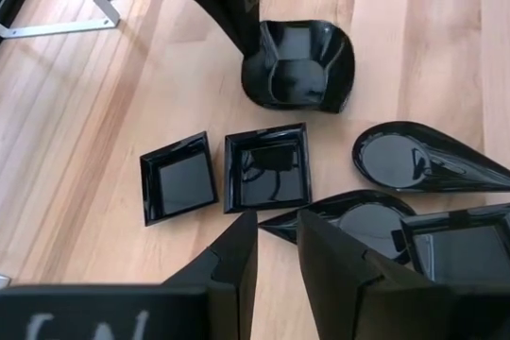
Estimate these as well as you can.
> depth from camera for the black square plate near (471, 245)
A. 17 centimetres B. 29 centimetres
A. 17 centimetres
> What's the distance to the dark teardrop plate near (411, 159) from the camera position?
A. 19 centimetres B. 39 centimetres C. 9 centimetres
A. 19 centimetres
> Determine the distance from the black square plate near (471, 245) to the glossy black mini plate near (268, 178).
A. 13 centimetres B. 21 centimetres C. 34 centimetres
A. 13 centimetres
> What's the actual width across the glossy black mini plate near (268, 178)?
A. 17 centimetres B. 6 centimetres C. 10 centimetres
B. 6 centimetres
